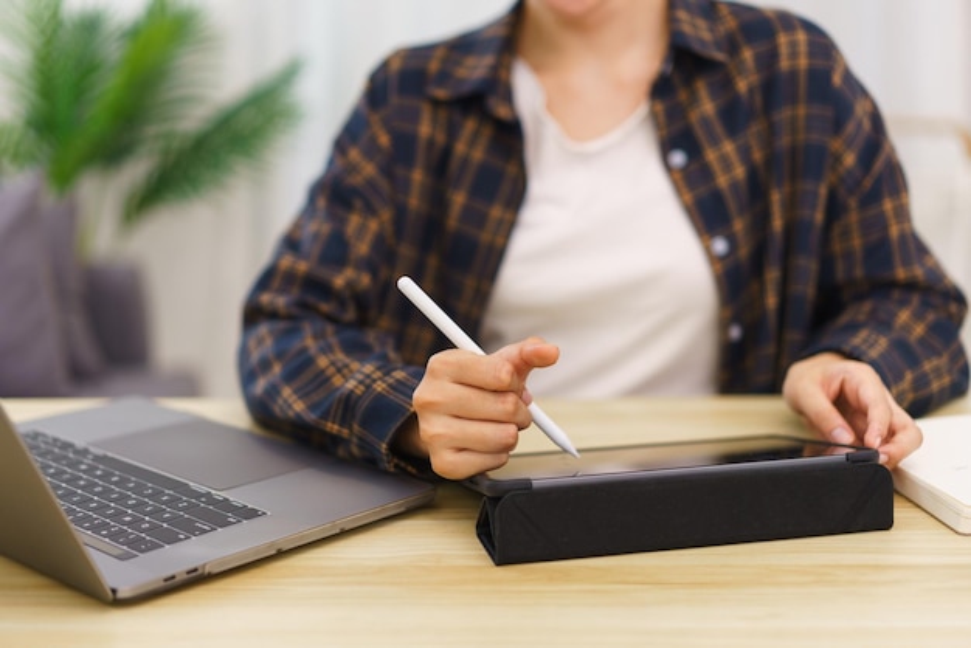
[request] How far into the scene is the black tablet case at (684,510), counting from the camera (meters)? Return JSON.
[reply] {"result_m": 1.136}
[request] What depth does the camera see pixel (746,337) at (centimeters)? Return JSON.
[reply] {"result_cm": 170.3}
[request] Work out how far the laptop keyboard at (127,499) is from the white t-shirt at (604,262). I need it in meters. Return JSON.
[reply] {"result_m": 0.585}
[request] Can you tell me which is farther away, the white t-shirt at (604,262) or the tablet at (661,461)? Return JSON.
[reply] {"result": "white t-shirt"}
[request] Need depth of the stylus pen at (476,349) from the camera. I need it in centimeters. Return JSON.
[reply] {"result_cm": 119.4}
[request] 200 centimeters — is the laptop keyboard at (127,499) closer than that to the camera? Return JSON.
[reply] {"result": true}
